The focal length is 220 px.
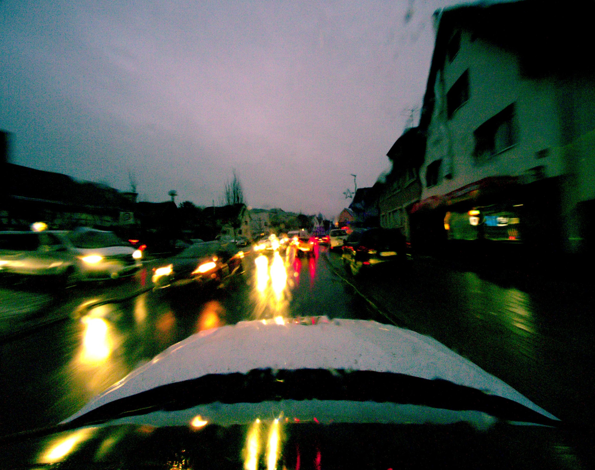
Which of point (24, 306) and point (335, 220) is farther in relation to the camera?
point (335, 220)

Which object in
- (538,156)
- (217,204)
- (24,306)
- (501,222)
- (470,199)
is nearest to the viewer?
(24,306)

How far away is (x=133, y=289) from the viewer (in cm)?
710

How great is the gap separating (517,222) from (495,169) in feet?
6.42

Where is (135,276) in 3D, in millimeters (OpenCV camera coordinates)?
(-6018, 1519, 8057)

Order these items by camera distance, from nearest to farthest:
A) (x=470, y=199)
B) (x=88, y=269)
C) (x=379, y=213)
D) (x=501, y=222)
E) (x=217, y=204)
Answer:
(x=88, y=269)
(x=501, y=222)
(x=470, y=199)
(x=217, y=204)
(x=379, y=213)

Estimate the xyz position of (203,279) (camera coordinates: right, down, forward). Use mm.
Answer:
(-2829, 1323, 6451)

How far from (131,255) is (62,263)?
6.10 ft

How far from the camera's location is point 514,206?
7.10 m

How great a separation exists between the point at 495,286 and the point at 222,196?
20.8m

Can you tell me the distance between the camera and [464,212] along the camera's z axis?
978 centimetres

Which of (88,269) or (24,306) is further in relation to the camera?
(88,269)

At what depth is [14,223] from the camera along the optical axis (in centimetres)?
2270

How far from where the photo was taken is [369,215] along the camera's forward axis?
30.8 meters

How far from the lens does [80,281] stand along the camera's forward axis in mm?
7183

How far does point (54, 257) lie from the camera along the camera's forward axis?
747 cm

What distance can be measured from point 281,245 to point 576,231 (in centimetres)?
1709

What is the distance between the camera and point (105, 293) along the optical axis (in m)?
6.75

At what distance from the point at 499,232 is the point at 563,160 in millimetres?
2803

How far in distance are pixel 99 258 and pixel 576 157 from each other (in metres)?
14.0

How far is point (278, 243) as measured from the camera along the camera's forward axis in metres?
19.9

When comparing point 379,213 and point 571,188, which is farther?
point 379,213

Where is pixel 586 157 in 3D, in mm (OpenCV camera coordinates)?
(7182, -1900, 5619)
